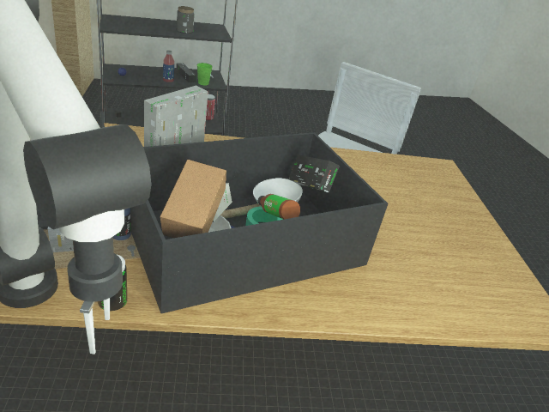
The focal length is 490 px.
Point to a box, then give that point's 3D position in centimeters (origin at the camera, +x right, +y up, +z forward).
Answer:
[314,172], at (11.2, 9.3, 136.3)

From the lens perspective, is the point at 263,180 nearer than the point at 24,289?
No

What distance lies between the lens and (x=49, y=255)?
3.537 ft

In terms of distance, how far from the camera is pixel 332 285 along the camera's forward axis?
51.90 inches

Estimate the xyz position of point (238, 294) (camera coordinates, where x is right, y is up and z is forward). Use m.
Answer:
(-0.092, -0.225, 1.229)

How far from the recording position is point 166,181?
1.412 meters

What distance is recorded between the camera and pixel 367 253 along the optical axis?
54.06 inches

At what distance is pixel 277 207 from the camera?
1.252 meters

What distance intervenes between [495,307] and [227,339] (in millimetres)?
1072

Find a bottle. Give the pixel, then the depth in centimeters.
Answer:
[280, 206], 124.1 centimeters

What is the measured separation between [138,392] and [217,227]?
798mm

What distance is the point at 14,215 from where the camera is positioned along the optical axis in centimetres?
94.8

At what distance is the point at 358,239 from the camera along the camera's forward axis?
4.308ft

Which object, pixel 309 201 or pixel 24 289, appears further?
pixel 309 201

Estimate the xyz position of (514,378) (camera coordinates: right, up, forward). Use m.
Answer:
(1.020, -0.732, 2.067)

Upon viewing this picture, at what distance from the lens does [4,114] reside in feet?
2.600

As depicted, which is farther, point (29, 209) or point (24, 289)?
point (24, 289)

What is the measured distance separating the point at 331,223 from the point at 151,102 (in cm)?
59.5

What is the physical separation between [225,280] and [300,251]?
0.676 ft
